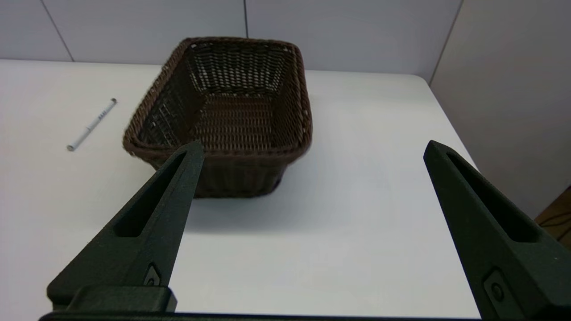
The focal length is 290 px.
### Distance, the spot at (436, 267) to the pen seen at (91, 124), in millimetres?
The distance is about 558 millimetres.

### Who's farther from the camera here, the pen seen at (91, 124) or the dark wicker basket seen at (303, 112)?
the pen

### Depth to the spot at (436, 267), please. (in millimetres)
Approximately 317 millimetres.

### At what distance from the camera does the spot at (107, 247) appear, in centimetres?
Maybe 7.4 centimetres.

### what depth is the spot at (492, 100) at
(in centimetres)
Estimated at 64.2 centimetres.

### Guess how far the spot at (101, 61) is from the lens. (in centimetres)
It's about 64.3 centimetres away.

